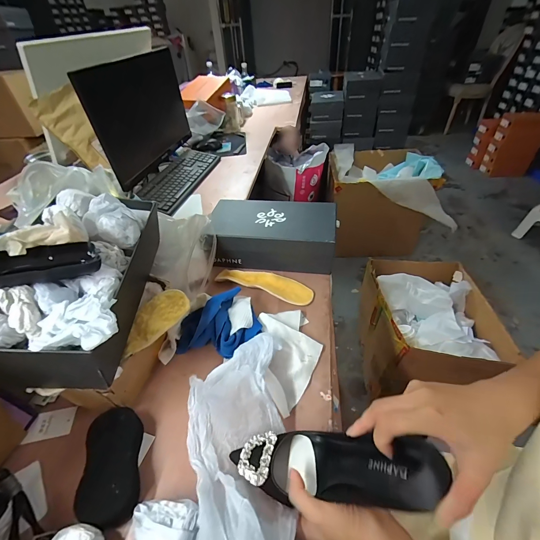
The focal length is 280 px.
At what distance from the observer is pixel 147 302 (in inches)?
18.16

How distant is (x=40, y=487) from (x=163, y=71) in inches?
46.10

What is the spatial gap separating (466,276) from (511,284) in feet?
2.338

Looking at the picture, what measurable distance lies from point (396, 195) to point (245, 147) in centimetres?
74.7

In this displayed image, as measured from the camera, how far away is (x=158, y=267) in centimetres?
53.9

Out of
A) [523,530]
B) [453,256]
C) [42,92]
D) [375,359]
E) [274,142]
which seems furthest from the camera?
[453,256]

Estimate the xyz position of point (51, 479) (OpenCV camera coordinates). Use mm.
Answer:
(-298, 285, 383)

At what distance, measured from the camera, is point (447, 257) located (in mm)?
1668

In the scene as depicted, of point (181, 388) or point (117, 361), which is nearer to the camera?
point (117, 361)

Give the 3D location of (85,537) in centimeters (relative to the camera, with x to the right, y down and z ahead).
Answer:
(-19.7, 28.5, 29.9)

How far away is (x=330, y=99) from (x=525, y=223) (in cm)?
140.0

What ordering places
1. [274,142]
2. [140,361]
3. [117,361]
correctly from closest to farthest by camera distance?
[117,361] < [140,361] < [274,142]

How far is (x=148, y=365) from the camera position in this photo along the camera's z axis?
46.2cm

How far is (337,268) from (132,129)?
1.228 m

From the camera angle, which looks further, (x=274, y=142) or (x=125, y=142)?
(x=274, y=142)

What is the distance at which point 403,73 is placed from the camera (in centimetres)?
153.6

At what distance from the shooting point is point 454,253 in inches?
65.76

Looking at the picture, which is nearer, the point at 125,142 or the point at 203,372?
the point at 203,372

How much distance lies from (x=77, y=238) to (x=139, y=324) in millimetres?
147

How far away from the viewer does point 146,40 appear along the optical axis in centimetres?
101.2

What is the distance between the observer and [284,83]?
2180 mm

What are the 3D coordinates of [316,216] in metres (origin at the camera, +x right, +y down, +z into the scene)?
(0.105, -0.122, 0.640)

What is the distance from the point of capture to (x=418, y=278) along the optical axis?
3.369ft
